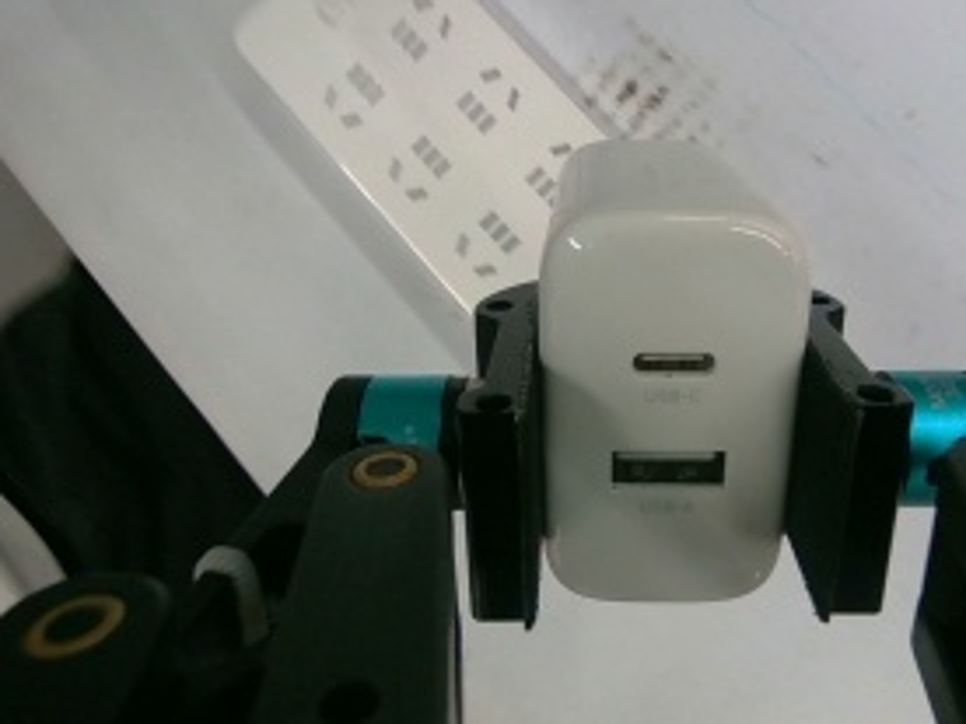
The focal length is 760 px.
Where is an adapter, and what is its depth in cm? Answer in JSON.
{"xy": [673, 285], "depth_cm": 8.8}
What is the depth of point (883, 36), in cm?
30.2
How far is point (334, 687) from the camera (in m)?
0.048
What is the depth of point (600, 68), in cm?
32.0
